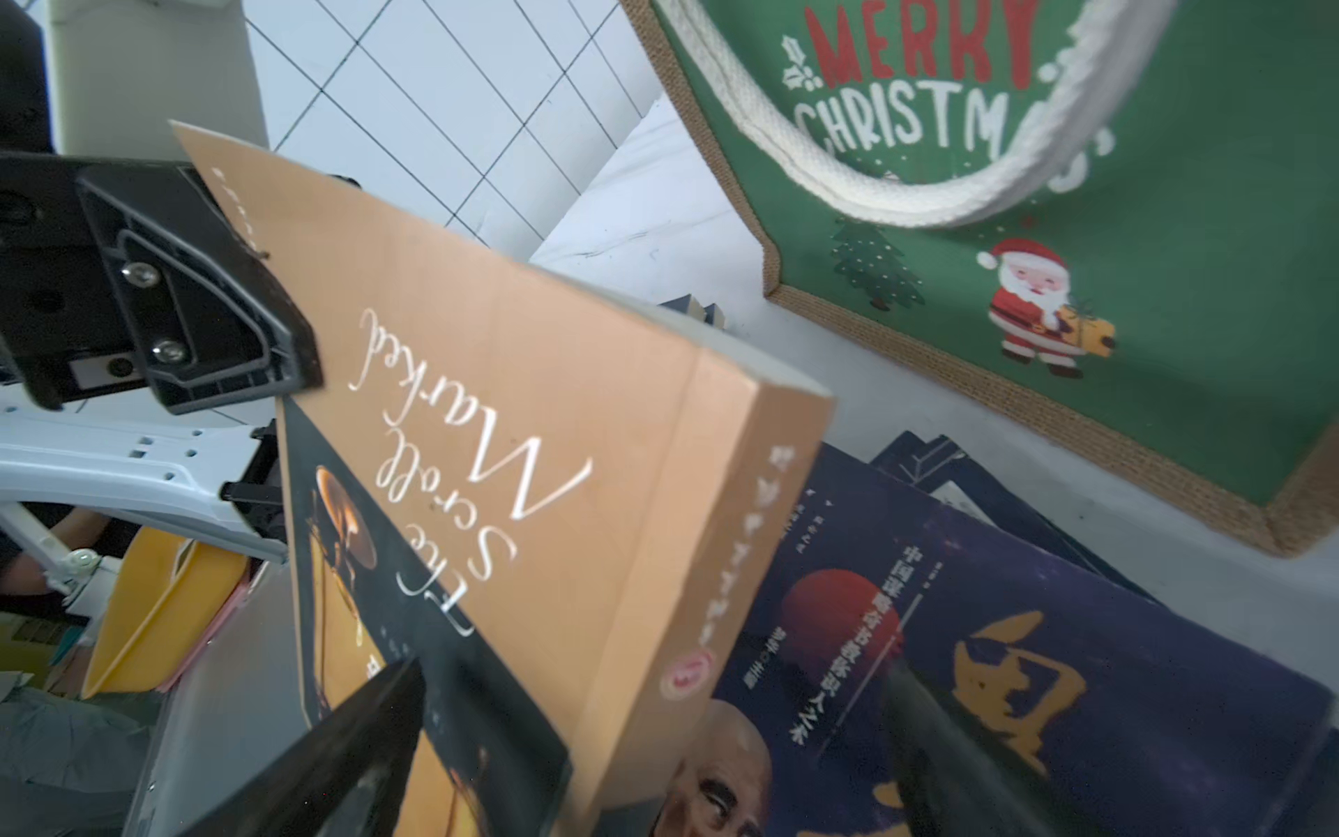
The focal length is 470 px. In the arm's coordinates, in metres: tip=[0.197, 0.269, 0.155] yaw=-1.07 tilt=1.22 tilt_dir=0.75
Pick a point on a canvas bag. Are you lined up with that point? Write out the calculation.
Canvas bag: pixel (936, 146)
Going straight down, the gripper lands at: (653, 685)
Error right in the image ≈ 0.099 m
Error up in the image ≈ 0.145 m
Image right, in the arm's axes = (cos(yaw), sin(yaw)) = (cos(-1.07), sin(-1.07)) = (0.480, -0.877)
Image up, in the arm's axes = (-sin(yaw), cos(yaw)) = (0.877, 0.480)
Move = error right × image right + error up × image up = 0.099 × (0.480, -0.877) + 0.145 × (0.877, 0.480) = (0.175, -0.017) m
New position = tip + move = (0.197, 0.269) + (0.175, -0.017) = (0.372, 0.252) m
Length of the move = √(0.175² + (-0.017)²) = 0.176 m
Lined up (within 0.02 m)? 0.176 ≥ 0.02, so no
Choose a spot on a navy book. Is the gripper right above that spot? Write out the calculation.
Navy book: pixel (1169, 730)
Going straight down, the gripper lands at: (653, 685)
Error right in the image ≈ 0.083 m
Error up in the image ≈ -0.006 m
Image right, in the arm's axes = (cos(yaw), sin(yaw)) = (cos(-1.07), sin(-1.07)) = (0.480, -0.877)
Image up, in the arm's axes = (-sin(yaw), cos(yaw)) = (0.877, 0.480)
Move = error right × image right + error up × image up = 0.083 × (0.480, -0.877) + (-0.006) × (0.877, 0.480) = (0.035, -0.076) m
New position = tip + move = (0.197, 0.269) + (0.035, -0.076) = (0.232, 0.193) m
Length of the move = √(0.035² + (-0.076)²) = 0.084 m
Lined up (within 0.02 m)? 0.084 ≥ 0.02, so no
